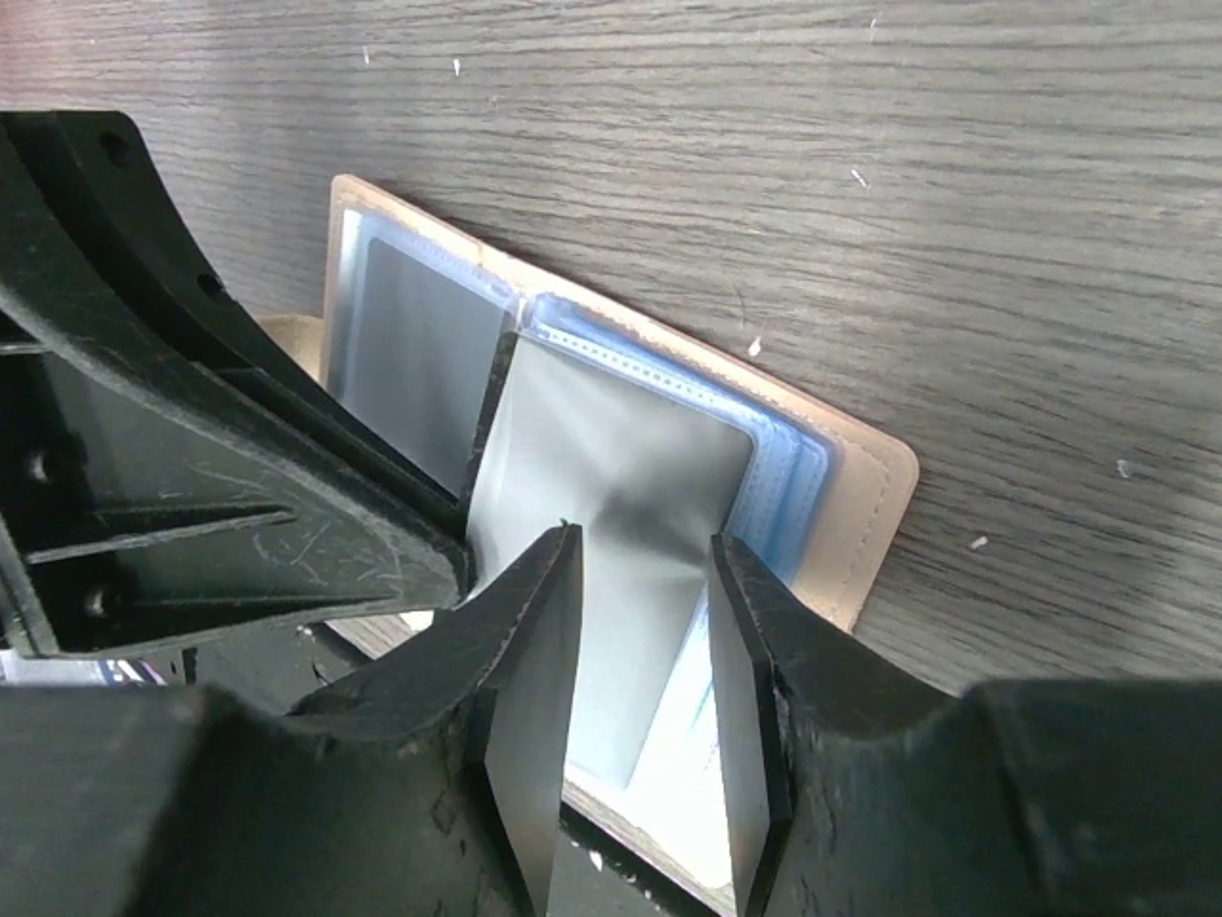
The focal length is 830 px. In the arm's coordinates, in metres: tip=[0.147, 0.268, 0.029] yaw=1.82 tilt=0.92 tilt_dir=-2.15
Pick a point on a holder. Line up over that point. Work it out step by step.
Holder: at (862, 503)
Spot straight below the gripper: (673, 540)
Offset right in the image ≈ 0.034 m
Offset up in the image ≈ 0.013 m
Image right, in the arm's axes = (cos(yaw), sin(yaw)) = (cos(1.82), sin(1.82)) = (-0.247, 0.969)
Image up, in the arm's axes = (-sin(yaw), cos(yaw)) = (-0.969, -0.247)
Move = offset right × image right + offset up × image up = 0.034 × (-0.247, 0.969) + 0.013 × (-0.969, -0.247) = (-0.021, 0.030) m
Target = tip + move = (0.147, 0.268) + (-0.021, 0.030) = (0.126, 0.298) m
Distance to move = √((-0.021)² + 0.030²) = 0.037 m
Lined up to begin with (within 0.02 m)? 0.037 ≥ 0.02, so no
